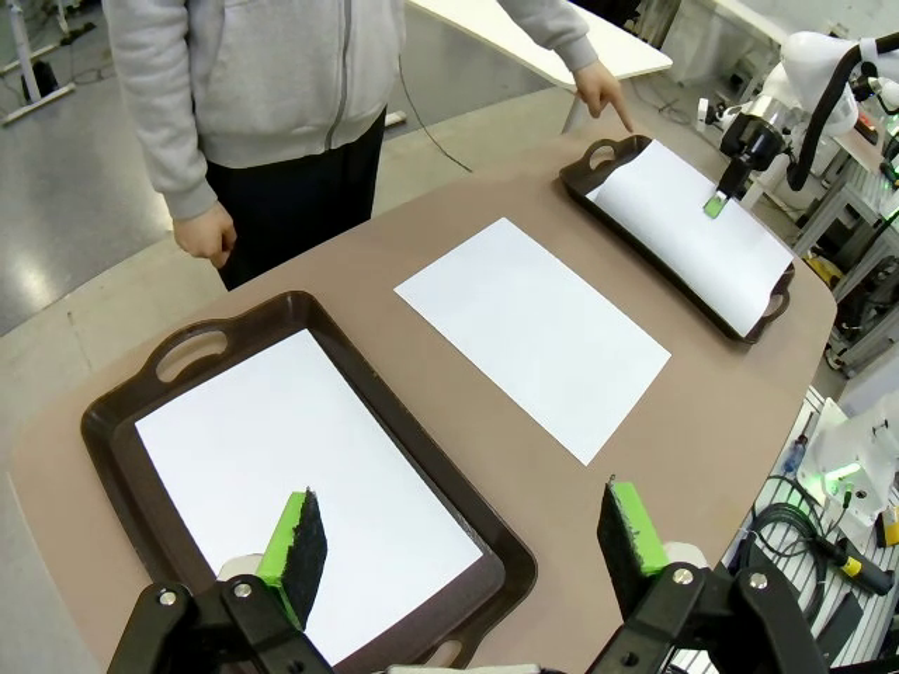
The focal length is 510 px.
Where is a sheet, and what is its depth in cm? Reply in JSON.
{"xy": [520, 315], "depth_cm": 60.5}
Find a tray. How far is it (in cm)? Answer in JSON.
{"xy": [460, 614], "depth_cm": 40.8}
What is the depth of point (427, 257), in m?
0.628
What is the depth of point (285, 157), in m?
0.659
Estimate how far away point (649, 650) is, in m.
0.071
